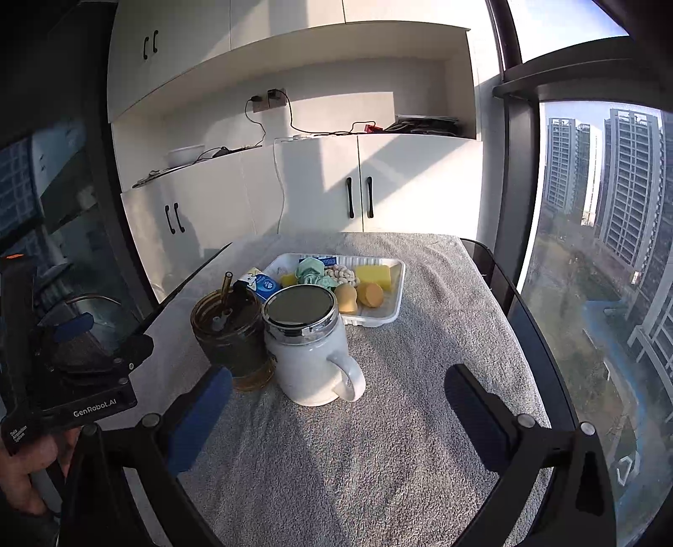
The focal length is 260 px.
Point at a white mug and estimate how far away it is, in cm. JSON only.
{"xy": [316, 371], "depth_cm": 24.7}
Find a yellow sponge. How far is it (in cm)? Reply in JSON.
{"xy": [370, 274], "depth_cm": 46.9}
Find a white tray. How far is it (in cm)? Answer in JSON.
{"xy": [286, 263], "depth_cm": 56.3}
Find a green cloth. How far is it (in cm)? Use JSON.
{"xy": [309, 272], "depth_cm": 41.0}
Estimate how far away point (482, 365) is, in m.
0.299
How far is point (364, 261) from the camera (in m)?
0.524
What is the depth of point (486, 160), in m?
0.613
